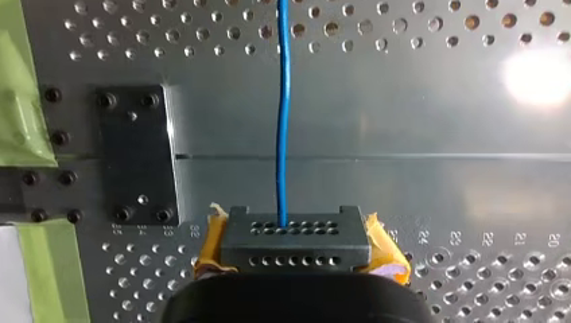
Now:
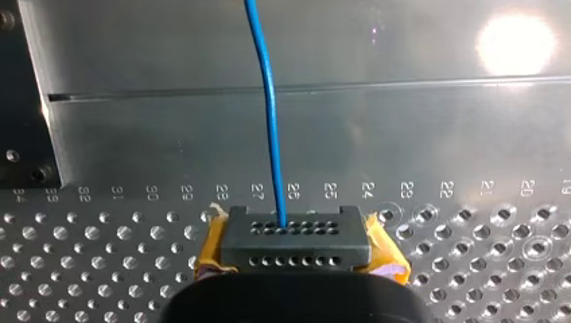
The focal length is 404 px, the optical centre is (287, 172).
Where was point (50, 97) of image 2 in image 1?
[176, 156]
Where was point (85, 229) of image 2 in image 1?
[191, 258]
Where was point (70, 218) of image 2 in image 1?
[180, 249]
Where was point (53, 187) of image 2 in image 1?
[170, 225]
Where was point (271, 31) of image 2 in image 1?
[352, 115]
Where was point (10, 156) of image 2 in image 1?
[140, 200]
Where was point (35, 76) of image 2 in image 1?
[169, 140]
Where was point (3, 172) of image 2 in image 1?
[131, 212]
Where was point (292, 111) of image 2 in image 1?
[365, 173]
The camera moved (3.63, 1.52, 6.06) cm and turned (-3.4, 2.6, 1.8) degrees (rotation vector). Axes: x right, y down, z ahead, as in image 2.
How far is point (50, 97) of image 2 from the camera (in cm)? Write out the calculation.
In image 1: (176, 156)
Lens distortion: small
Without the rotation = (176, 156) rotated by (3.4, -2.6, -1.8) degrees = (155, 135)
Parallax in x = 155 − 50 = 105 px
Pixels from centre = 155 − 287 = -132 px
Depth = (focal length × move right − pixels from centre × move ahead) / parallax = (404 × 3.63 − (-132) × 6.06) / 105 = (1466.52 − (-799.92)) / 105 = 2266.44 / 105 = 21.6 cm
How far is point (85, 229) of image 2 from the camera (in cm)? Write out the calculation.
In image 1: (191, 258)
Lens distortion: small
Without the rotation = (191, 258) rotated by (3.4, -2.6, -1.8) degrees = (175, 237)
Parallax in x = 175 − 85 = 90 px
Pixels from centre = 175 − 287 = -112 px
Depth = (focal length × move right − pixels from centre × move ahead) / parallax = (404 × 3.63 − (-112) × 6.06) / 90 = (1466.52 − (-678.72)) / 90 = 2145.24 / 90 = 23.8 cm
